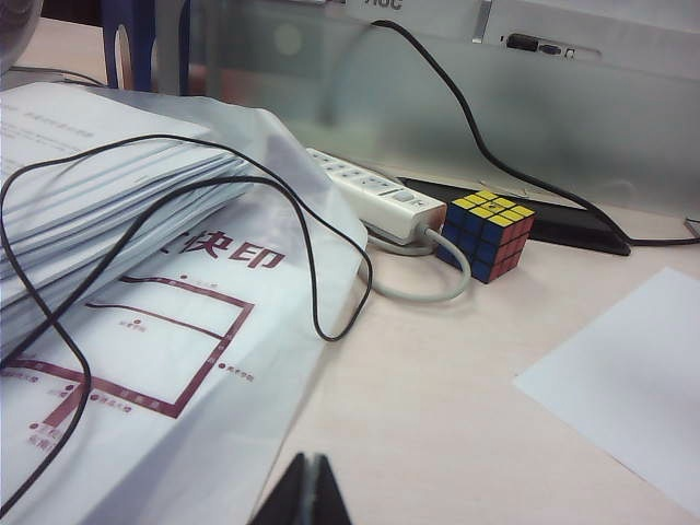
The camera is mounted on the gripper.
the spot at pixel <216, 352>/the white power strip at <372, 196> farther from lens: white power strip at <372, 196>
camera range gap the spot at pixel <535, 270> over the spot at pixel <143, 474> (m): 0.251
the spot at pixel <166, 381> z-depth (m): 0.259
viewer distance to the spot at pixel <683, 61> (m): 0.668
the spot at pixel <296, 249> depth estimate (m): 0.382
